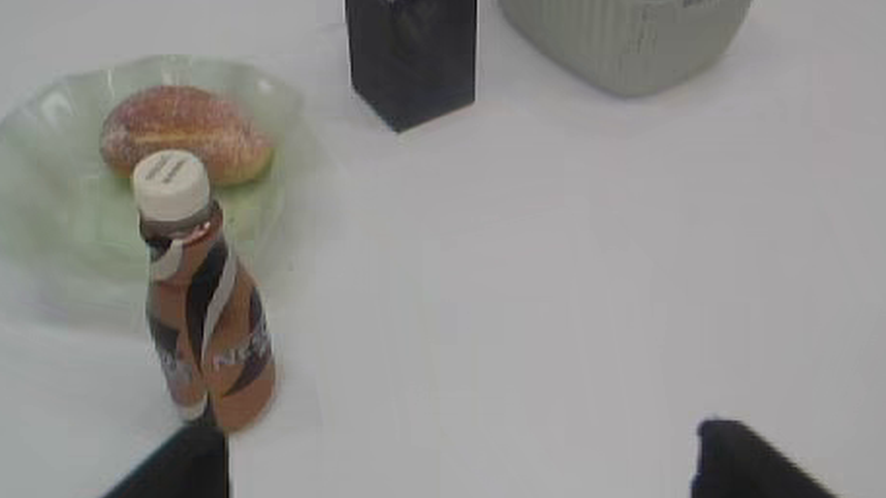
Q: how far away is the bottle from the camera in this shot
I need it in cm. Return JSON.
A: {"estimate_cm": 46.0}
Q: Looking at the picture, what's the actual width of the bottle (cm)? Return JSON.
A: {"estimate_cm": 5.1}
